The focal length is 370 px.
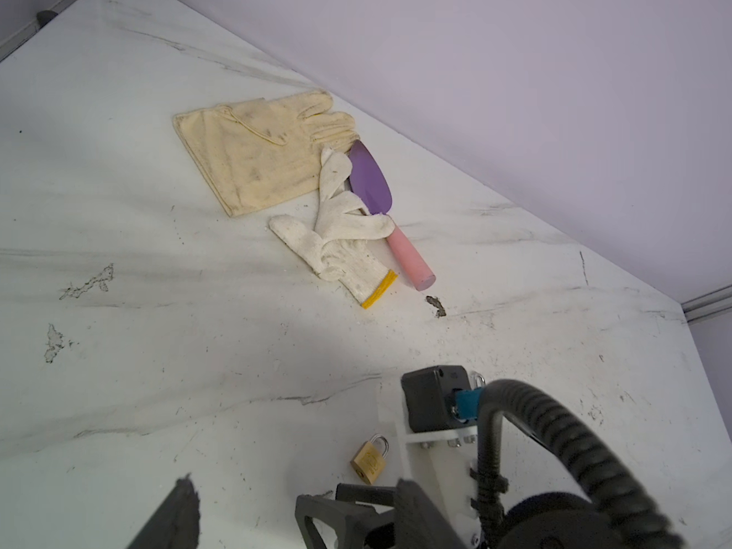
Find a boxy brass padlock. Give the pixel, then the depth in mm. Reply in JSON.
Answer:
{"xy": [370, 458], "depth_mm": 331}

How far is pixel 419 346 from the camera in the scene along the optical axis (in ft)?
1.435

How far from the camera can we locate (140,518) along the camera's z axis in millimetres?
228

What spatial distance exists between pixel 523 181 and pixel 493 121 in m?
0.124

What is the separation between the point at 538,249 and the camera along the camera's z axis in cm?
67.6

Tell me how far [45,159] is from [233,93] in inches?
9.35

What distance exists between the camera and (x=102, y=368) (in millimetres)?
255

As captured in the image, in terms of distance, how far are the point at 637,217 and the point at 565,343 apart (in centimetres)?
29.2

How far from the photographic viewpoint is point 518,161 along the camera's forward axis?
66.9cm

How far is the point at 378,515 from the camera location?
201 millimetres

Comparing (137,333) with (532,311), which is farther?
(532,311)

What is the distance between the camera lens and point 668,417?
2.093 ft

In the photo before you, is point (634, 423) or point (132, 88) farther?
point (634, 423)

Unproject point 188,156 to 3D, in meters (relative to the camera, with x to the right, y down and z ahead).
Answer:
(-0.196, -0.121, 0.387)

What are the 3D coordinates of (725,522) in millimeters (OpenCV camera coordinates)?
(480, 318, 587)

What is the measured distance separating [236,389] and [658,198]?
730mm

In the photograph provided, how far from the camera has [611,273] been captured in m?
0.769

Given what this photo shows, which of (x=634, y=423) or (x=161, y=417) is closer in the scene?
(x=161, y=417)
